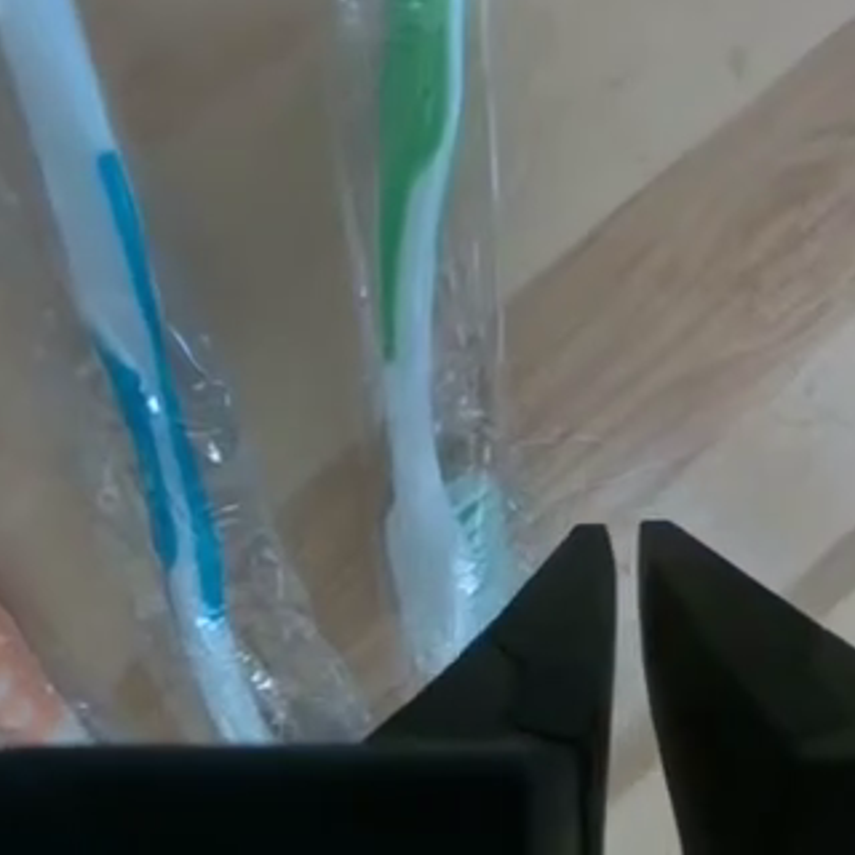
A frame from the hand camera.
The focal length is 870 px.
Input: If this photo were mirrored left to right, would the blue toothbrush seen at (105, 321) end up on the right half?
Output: yes
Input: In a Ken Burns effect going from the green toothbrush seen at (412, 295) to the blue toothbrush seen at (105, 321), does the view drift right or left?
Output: left
